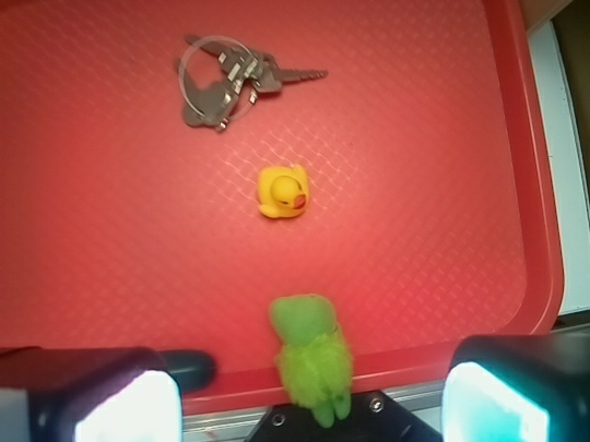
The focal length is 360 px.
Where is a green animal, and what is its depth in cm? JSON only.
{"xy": [311, 356], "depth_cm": 19.2}
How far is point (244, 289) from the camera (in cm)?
22.6
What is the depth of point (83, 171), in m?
0.221
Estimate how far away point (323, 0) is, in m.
0.234
